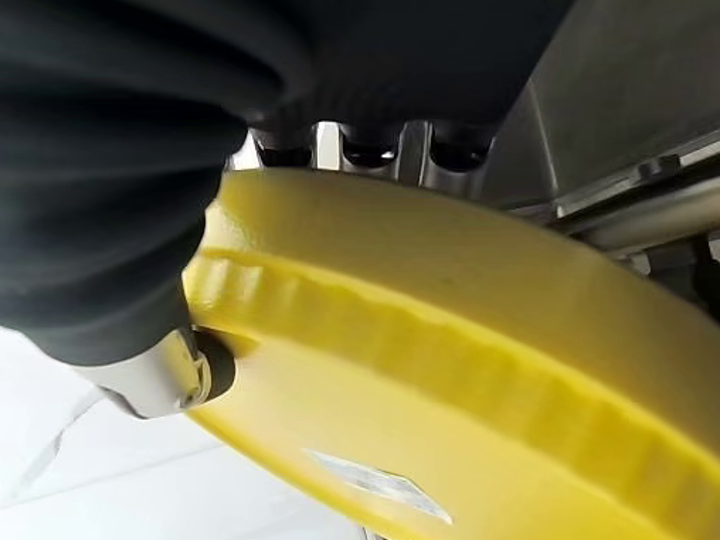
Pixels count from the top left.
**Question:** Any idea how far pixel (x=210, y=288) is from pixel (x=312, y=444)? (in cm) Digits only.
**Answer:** 8.2

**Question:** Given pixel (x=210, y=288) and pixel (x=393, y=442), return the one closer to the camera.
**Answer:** pixel (x=210, y=288)

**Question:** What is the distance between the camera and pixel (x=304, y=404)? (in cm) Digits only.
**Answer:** 13.0

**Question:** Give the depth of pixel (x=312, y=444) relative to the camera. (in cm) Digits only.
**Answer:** 15.6

